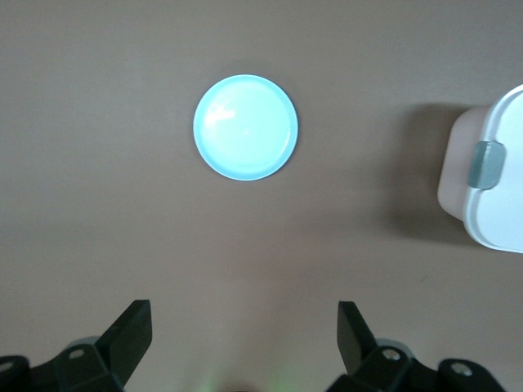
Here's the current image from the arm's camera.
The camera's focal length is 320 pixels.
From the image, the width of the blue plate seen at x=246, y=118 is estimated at 18.8 centimeters.
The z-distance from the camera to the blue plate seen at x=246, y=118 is 57.3 centimeters.
